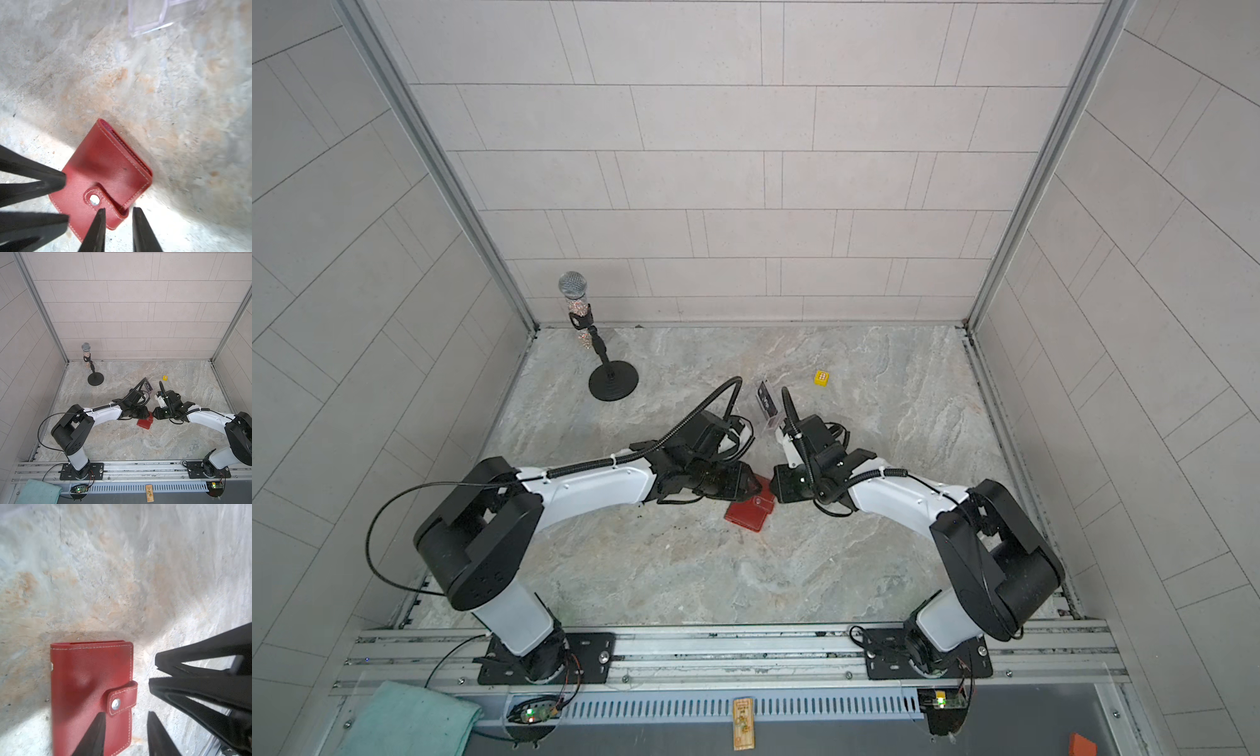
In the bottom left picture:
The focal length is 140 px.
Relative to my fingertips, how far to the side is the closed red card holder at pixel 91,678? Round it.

Left: 3 cm

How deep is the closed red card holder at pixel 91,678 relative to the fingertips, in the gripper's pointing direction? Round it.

3 cm

